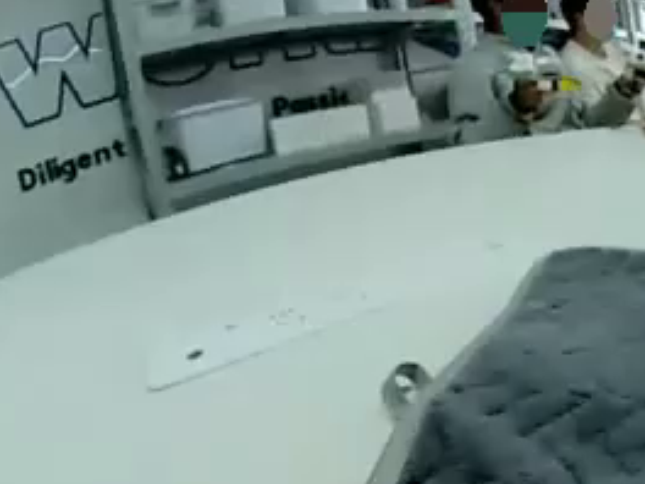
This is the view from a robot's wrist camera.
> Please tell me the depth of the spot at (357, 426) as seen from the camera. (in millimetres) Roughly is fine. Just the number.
188
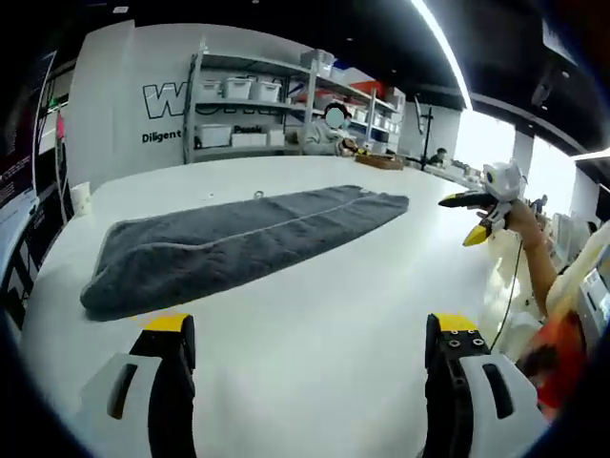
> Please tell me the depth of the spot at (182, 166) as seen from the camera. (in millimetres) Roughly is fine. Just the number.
821
